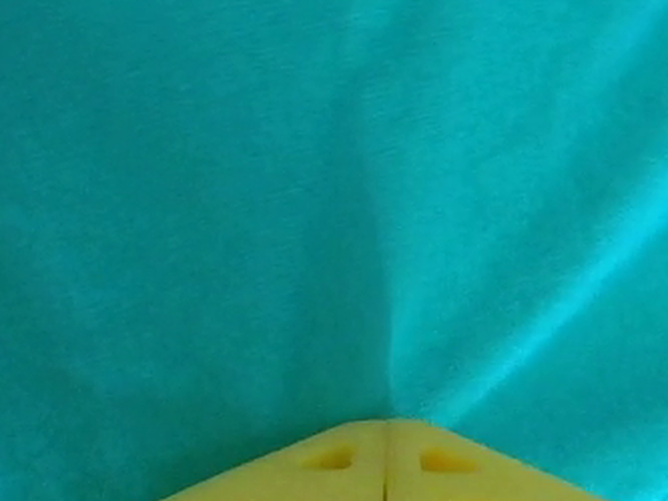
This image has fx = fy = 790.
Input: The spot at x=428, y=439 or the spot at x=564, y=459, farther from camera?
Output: spot at x=564, y=459
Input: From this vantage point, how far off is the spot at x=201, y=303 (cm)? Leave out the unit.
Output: 8.9
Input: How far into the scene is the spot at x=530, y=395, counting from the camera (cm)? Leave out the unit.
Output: 10.5
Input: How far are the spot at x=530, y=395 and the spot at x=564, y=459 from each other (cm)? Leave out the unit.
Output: 1.1
